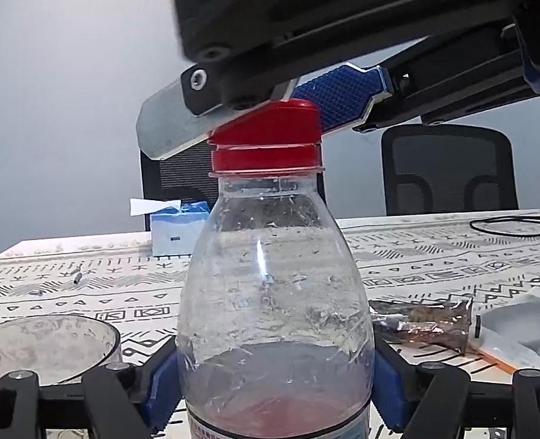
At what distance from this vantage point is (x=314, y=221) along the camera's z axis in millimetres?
117

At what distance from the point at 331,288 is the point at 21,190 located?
1.527 metres

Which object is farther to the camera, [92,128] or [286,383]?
[92,128]

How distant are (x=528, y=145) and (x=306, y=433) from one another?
171.0 cm

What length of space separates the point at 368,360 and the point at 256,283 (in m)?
0.039

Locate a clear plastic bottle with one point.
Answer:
[273, 310]

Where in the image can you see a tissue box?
(180,229)

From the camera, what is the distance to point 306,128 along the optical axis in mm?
114

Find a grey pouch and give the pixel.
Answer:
(524, 331)

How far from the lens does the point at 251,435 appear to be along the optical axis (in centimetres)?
10.7

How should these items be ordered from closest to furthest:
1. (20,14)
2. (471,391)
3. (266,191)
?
1. (471,391)
2. (266,191)
3. (20,14)

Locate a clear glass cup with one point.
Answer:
[32, 356]

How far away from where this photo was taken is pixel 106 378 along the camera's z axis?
0.099 metres

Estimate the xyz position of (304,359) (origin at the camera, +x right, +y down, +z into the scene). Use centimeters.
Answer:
(0.8, 3.4, 10.6)

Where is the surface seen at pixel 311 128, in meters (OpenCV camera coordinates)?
(0.011, -0.024, 0.115)

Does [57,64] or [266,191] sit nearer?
[266,191]

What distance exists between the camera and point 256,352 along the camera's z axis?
10.6 centimetres

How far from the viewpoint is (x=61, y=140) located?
1364mm

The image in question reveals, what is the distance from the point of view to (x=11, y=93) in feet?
4.325

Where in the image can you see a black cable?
(520, 226)

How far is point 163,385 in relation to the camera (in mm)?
115
